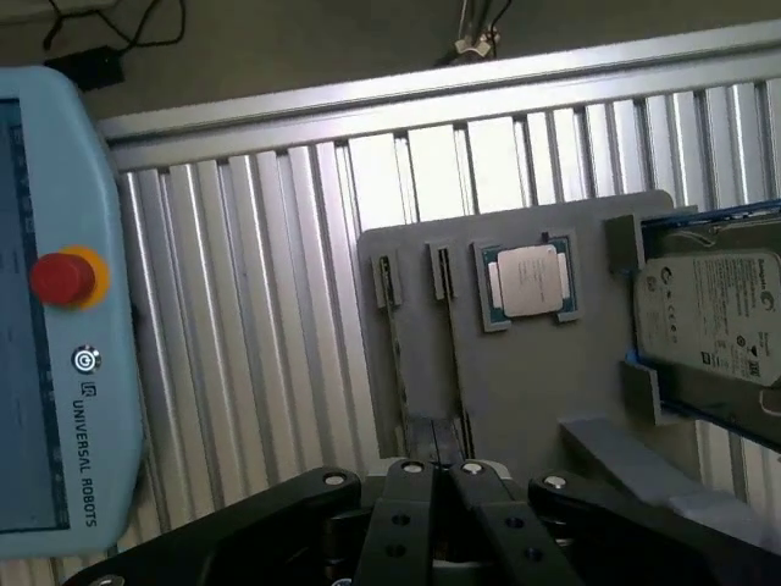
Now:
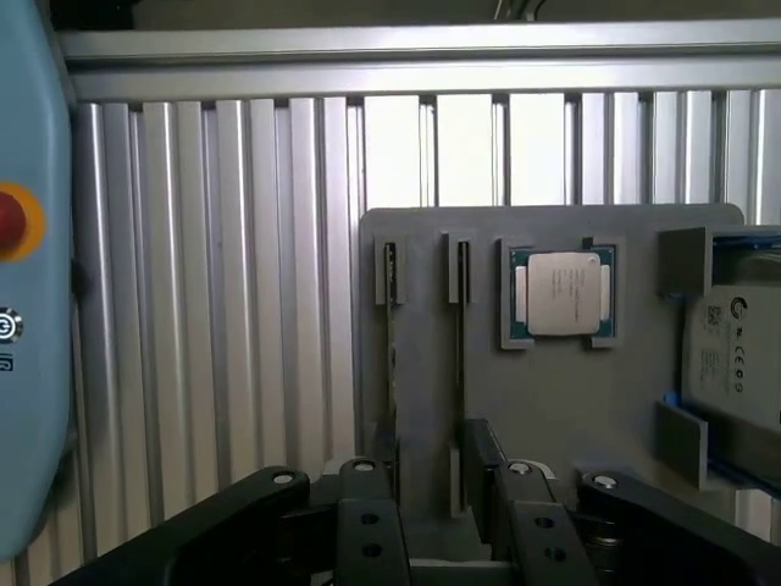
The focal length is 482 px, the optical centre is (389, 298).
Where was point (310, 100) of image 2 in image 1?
[304, 148]
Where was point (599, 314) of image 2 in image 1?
[561, 293]
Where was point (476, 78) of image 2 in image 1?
[437, 113]
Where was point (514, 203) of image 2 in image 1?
[481, 211]
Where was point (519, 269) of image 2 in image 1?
[491, 265]
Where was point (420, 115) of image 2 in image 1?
[396, 148]
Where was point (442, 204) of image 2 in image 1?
[422, 219]
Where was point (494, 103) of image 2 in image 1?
[456, 130]
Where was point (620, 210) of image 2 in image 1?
[568, 206]
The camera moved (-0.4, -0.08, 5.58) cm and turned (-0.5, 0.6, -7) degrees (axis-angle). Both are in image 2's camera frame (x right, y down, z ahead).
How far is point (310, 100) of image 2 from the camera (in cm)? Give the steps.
Same point in image 1: (304, 148)
Lens distortion: small
With the camera's turn undone = (304, 148) rotated by (0.5, -0.6, 7) degrees = (318, 134)
Disparity in y = 134 - 100 = 34 px
Pixels from centre = 134 - 298 = -164 px
Depth = (focal length * move down - pixels from centre * move ahead) / disparity = (482 * (-0.08) - (-164) * 5.58) / 34 = (-38.56 - (-915.12)) / 34 = 876.56 / 34 = 25.8 cm
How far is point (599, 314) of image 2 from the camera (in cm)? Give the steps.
Same point in image 1: (561, 293)
Lens distortion: small
With the camera's turn undone = (561, 293) rotated by (0.5, -0.6, 7) degrees = (555, 309)
Disparity in x = 555 - 599 = -44 px
Pixels from centre = 555 - 389 = 166 px
Depth = (focal length * move right - pixels from centre * move ahead) / disparity = (482 * (-0.4) - 166 * 5.58) / (-44) = (-192.8 - 926.28) / (-44) = -1119.08 / (-44) = 25.4 cm
